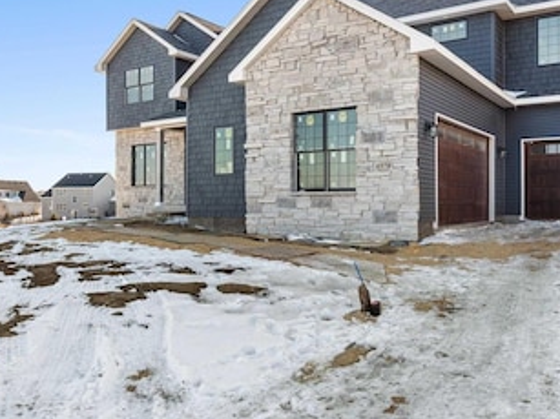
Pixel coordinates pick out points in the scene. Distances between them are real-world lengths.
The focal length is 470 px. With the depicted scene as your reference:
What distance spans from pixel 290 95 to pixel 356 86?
171 cm

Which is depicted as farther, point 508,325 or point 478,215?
point 478,215

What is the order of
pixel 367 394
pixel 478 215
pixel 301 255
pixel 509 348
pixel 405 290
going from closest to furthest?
pixel 367 394 < pixel 509 348 < pixel 405 290 < pixel 301 255 < pixel 478 215

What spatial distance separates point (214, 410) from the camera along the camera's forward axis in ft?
10.3

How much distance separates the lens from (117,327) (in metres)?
4.61

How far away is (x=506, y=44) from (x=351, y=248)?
1025 centimetres

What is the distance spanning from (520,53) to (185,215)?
1235 cm

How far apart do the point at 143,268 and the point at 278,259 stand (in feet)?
6.90

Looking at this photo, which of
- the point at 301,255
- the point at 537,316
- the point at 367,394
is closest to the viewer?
the point at 367,394

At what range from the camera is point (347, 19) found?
10.3 m

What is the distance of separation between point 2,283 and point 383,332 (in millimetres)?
5077

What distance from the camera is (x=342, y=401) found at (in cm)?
322

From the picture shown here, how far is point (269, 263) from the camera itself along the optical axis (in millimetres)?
7447

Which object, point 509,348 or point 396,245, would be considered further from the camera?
point 396,245

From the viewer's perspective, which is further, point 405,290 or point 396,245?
point 396,245

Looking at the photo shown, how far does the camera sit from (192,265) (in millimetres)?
7333

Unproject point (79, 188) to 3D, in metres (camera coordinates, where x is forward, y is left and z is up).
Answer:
(45.10, 19.02, 2.06)

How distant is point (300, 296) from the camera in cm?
559

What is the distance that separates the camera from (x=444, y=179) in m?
11.0

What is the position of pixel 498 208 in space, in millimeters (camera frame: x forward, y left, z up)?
(14137, -6766, 42)

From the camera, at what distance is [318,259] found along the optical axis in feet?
25.5

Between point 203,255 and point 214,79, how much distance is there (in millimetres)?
7738

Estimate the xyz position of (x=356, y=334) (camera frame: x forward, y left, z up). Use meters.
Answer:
(4.50, -0.74, -1.20)
